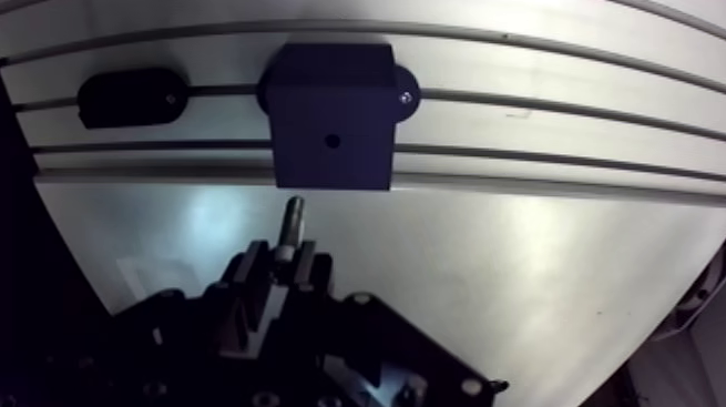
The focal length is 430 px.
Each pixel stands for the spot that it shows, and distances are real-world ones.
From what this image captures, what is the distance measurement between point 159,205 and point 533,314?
1.421 feet

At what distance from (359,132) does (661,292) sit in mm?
474

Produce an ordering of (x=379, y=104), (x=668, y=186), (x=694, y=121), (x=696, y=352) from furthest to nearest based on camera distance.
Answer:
(x=696, y=352), (x=668, y=186), (x=694, y=121), (x=379, y=104)

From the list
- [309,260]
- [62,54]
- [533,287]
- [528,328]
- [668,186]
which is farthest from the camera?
[528,328]

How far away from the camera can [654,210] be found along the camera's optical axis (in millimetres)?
362

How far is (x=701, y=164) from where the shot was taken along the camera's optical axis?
13.11 inches

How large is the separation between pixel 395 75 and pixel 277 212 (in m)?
0.181

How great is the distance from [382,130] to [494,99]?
11.7 cm

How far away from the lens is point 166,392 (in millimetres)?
78

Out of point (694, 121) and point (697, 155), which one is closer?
point (694, 121)

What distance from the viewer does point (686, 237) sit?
0.387 m

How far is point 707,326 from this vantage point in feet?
6.742

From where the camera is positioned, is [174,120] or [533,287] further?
[533,287]

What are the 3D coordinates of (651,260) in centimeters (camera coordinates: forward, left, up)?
(41.1, -33.8, -6.4)

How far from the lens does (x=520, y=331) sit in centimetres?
49.5

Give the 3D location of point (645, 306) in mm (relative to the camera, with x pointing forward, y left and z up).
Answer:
(473, -386, -137)

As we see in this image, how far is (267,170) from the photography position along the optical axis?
13.96 inches

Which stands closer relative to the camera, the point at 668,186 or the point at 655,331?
the point at 668,186

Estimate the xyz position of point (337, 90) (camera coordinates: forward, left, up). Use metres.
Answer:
(0.230, 0.014, 0.063)

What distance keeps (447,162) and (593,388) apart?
23.39 inches

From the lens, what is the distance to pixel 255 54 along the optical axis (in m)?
0.286

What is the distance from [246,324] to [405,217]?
251 millimetres

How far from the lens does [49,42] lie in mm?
262
